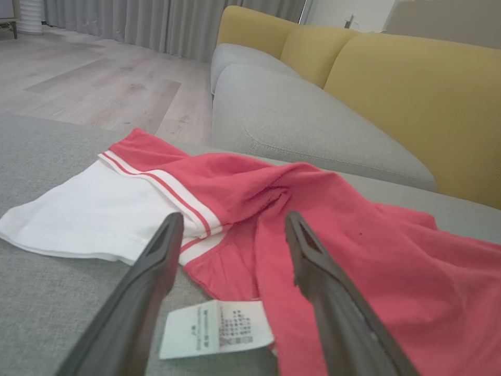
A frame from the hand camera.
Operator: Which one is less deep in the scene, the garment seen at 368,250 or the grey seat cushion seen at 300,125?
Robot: the garment
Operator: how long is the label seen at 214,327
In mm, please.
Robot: approx. 61mm
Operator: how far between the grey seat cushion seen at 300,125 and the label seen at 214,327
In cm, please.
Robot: approx. 58.9cm
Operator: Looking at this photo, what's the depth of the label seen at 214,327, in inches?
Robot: approx. 5.6in
